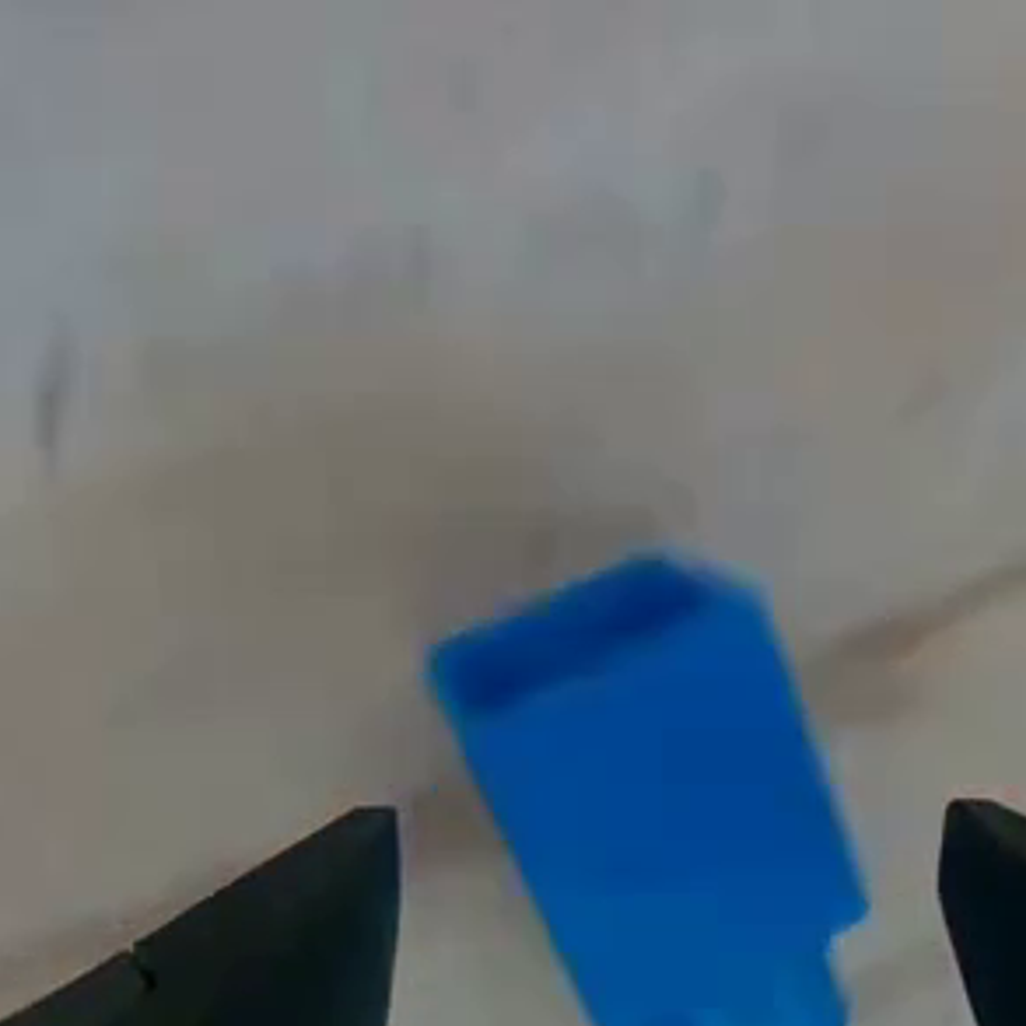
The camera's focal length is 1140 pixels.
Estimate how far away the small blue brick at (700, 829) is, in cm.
11.1
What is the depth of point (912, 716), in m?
0.149
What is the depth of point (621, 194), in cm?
12.7
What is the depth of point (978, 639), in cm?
15.0
